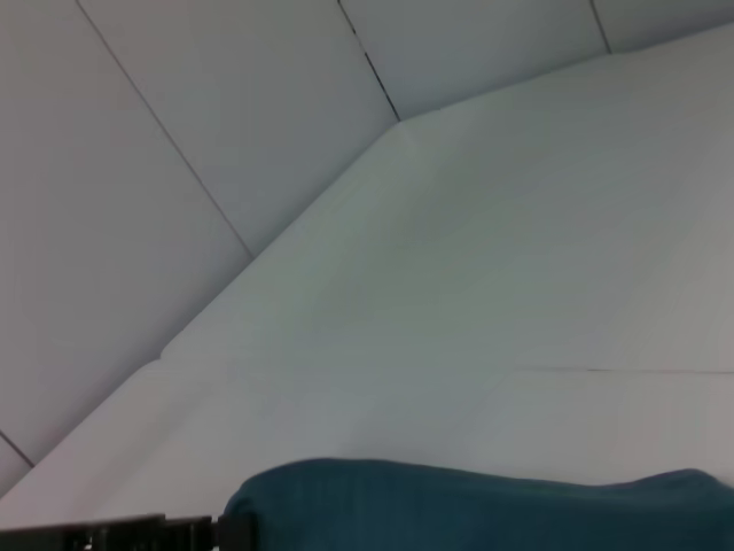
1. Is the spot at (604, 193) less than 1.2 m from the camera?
yes
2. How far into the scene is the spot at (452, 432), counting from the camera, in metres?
0.455
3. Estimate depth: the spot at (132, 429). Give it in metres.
0.723
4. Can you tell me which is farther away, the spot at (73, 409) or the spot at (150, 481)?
spot at (73, 409)
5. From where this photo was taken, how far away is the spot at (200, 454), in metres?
0.606
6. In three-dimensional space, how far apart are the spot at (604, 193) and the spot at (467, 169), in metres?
0.247
